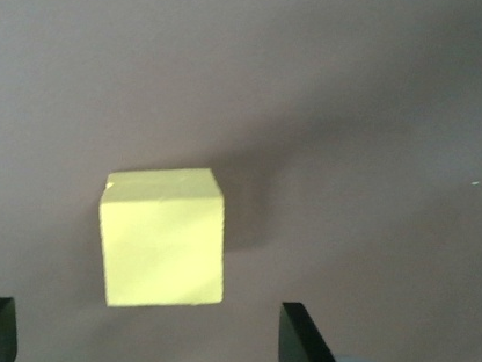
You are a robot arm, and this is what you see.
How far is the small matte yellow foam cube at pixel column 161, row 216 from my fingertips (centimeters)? Distance is 7 cm.
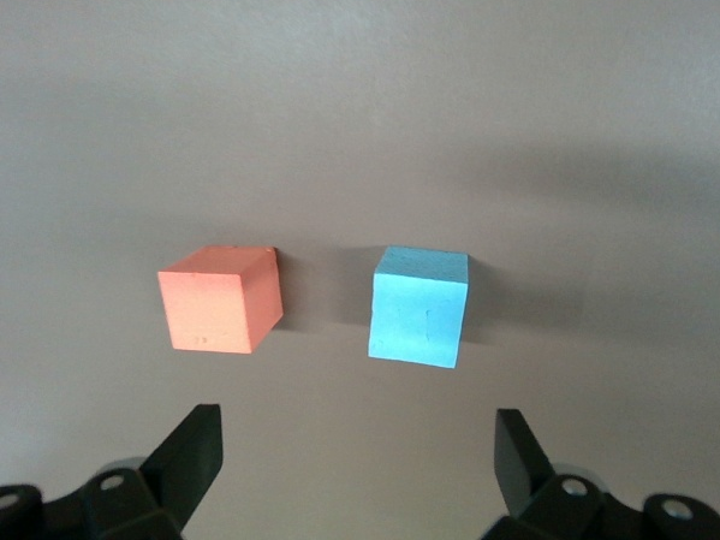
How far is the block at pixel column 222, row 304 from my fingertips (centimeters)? Distance is 18 cm.
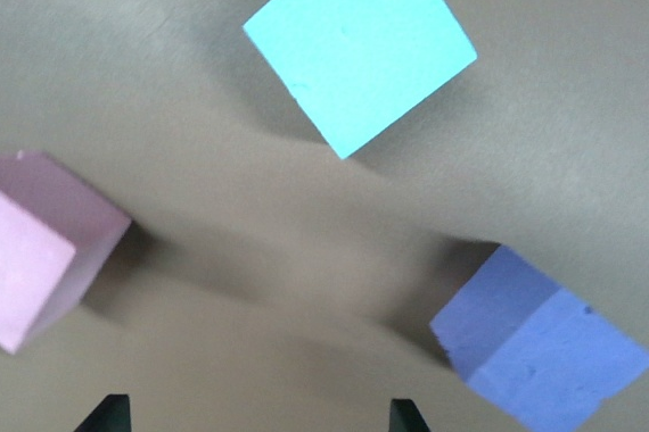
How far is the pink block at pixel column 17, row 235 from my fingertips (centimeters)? Distance is 13 cm.
